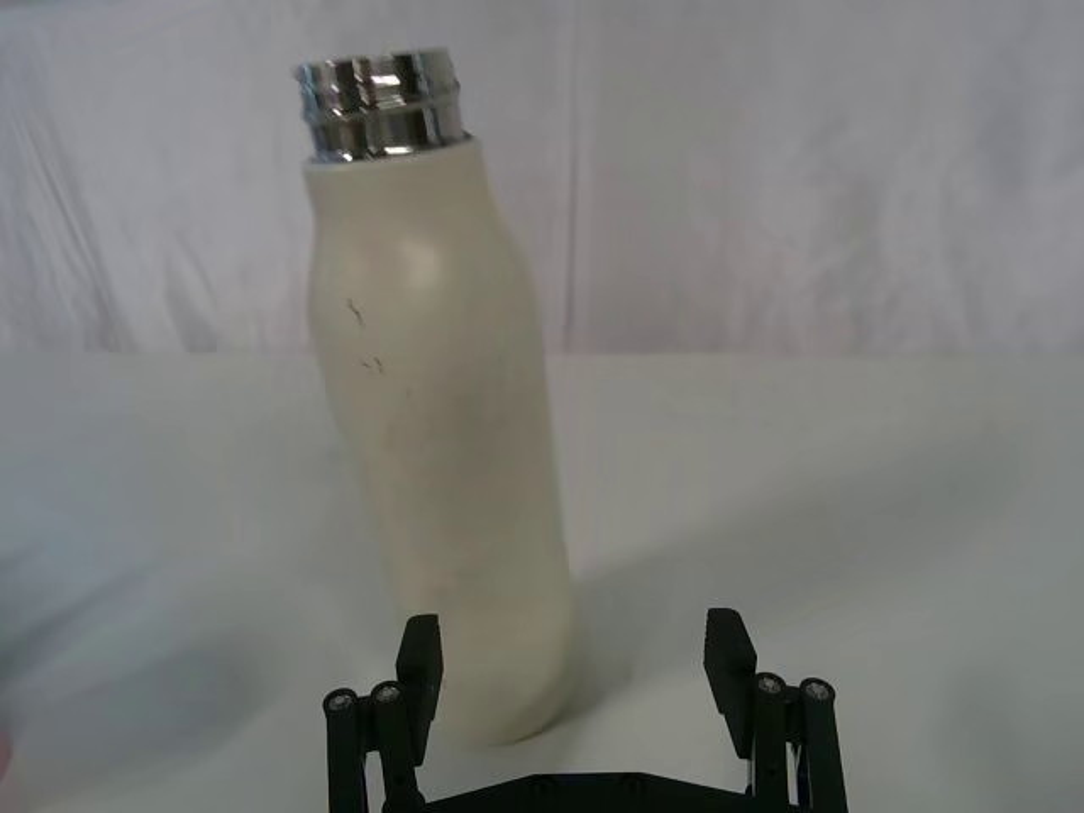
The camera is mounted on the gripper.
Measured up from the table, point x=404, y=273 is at 17.8 centimeters.
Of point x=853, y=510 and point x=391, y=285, point x=391, y=285 is higher.
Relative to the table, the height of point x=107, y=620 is 0.0 centimeters.
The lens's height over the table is 22.1 centimeters.
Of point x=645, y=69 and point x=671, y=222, point x=671, y=222 is lower.
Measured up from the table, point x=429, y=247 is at 18.2 centimeters.
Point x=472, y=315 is 16.4 centimeters above the table.
